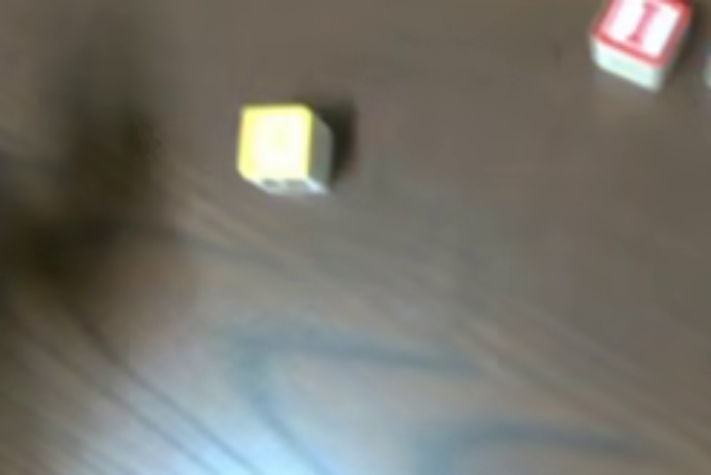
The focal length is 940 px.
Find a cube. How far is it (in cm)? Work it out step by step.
Location: (643, 24)
Opposite edges: (600, 14), (677, 53)
Apparent size = sqrt((677 - 600)^2 + (53 - 14)^2) = 86 px
Physical size: about 3.6 cm
Depth = focal length * physical size / apparent size = 940 * 3.6 / 86 = 39.3 cm
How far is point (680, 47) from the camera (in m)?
0.41
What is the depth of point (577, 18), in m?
0.42
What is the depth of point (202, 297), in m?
0.42
